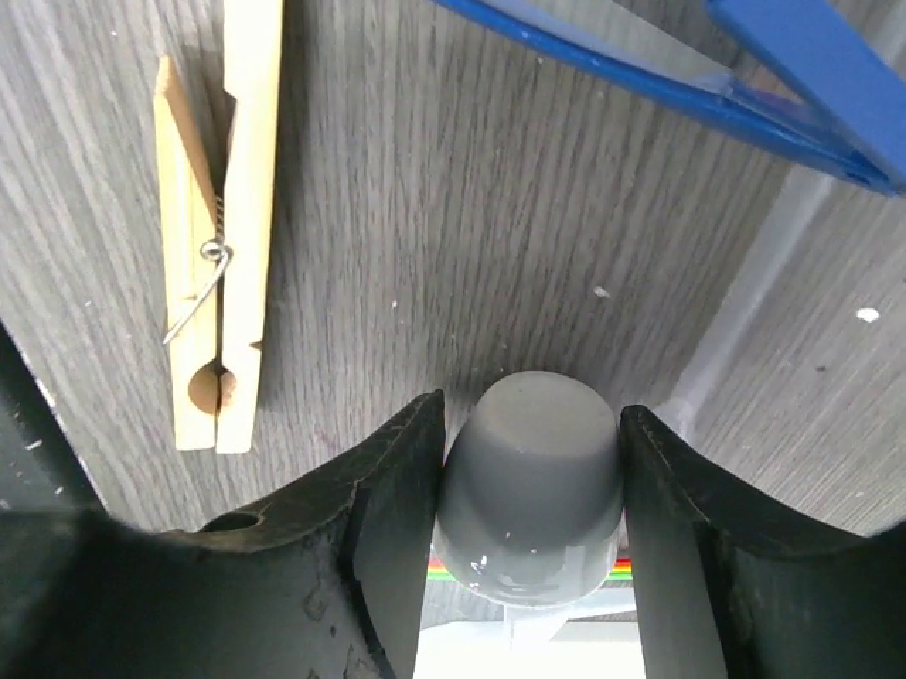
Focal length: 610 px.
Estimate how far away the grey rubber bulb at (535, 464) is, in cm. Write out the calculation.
Actual size ≈ 5.1 cm
Endpoints: (517, 605), (548, 372)
Apparent size = √((548 - 517)² + (605 - 372)²) = 235 px
Distance = focal length · actual size / apparent size = 610 · 5.1 / 235 = 13.2 cm
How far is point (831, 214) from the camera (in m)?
0.120
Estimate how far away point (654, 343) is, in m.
0.143
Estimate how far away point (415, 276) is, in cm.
12.8
